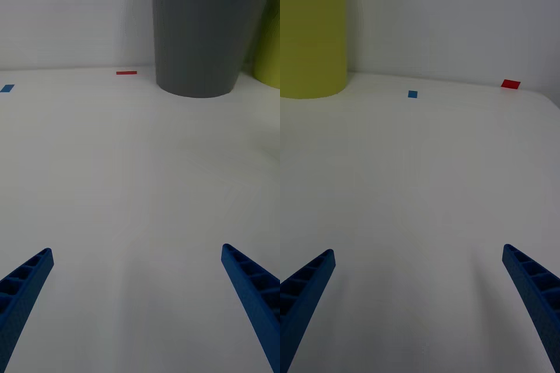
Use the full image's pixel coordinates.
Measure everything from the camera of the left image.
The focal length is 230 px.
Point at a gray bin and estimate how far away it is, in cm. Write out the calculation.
Location: (204, 46)
Opposite edges: (154, 48), (248, 48)
Size in pixels = 248 - 154 = 94 px
True size ≈ 15.7 cm
Depth = focal length · true size / size in pixels = 230 · 15.7 / 94 = 38.4 cm
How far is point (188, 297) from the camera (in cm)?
17.1
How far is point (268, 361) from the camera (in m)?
0.142
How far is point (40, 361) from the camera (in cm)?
14.4
